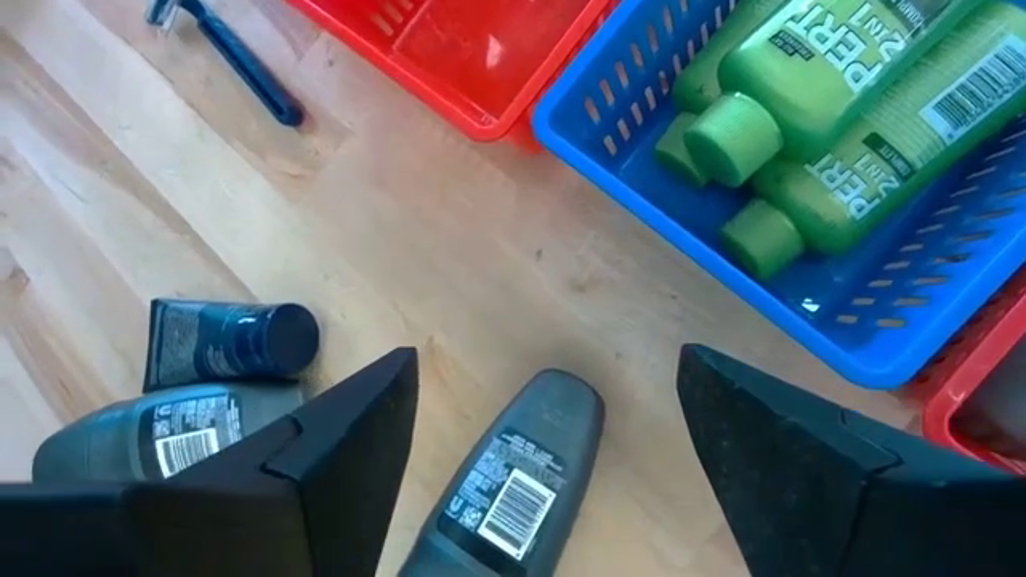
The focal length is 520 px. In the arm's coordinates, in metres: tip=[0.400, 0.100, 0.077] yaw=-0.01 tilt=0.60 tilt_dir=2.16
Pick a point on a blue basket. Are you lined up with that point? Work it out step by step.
Blue basket: at (871, 305)
Where the gripper would land if lowered vertically: (626, 366)
Offset right in the picture: about 0.073 m
Offset up in the picture: about 0.018 m
Picture right, in the arm's axes = (cos(yaw), sin(yaw)) = (cos(-0.01), sin(-0.01)) = (1.000, -0.010)
Picture up, in the arm's axes = (-sin(yaw), cos(yaw)) = (0.010, 1.000)
Move = offset right * picture right + offset up * picture up = 0.073 * (1.000, -0.010) + 0.018 * (0.010, 1.000) = (0.073, 0.017) m
Goal = tip + move = (0.400, 0.100) + (0.073, 0.017) = (0.473, 0.117) m
Length of the move = sqrt(0.073^2 + 0.017^2) = 0.075 m
Lined up (within 0.02 m)? 0.075 >= 0.02, so no
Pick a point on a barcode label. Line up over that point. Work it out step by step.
Barcode label: at (988, 85)
Where the gripper would land if lowered vertically: (626, 366)
Offset right in the picture: about 0.103 m
Offset up in the picture: about 0.077 m
Picture right, in the arm's axes = (cos(yaw), sin(yaw)) = (cos(-0.01), sin(-0.01)) = (1.000, -0.010)
Picture up, in the arm's axes = (-sin(yaw), cos(yaw)) = (0.010, 1.000)
Move = offset right * picture right + offset up * picture up = 0.103 * (1.000, -0.010) + 0.077 * (0.010, 1.000) = (0.104, 0.076) m
Goal = tip + move = (0.400, 0.100) + (0.104, 0.076) = (0.504, 0.176) m
Length of the move = sqrt(0.104^2 + 0.076^2) = 0.129 m
Already lined up (within 0.02 m)? 0.129 >= 0.02, so no
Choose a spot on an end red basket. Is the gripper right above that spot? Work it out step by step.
End red basket: at (475, 53)
Where the gripper would land if lowered vertically: (626, 366)
Offset right in the picture: about -0.058 m
Offset up in the picture: about 0.130 m
Picture right, in the arm's axes = (cos(yaw), sin(yaw)) = (cos(-0.01), sin(-0.01)) = (1.000, -0.010)
Picture up, in the arm's axes = (-sin(yaw), cos(yaw)) = (0.010, 1.000)
Move = offset right * picture right + offset up * picture up = -0.058 * (1.000, -0.010) + 0.130 * (0.010, 1.000) = (-0.057, 0.131) m
Goal = tip + move = (0.400, 0.100) + (-0.057, 0.131) = (0.343, 0.231) m
Length of the move = sqrt((-0.057)^2 + 0.131^2) = 0.143 m
Lined up (within 0.02 m)? 0.143 >= 0.02, so no
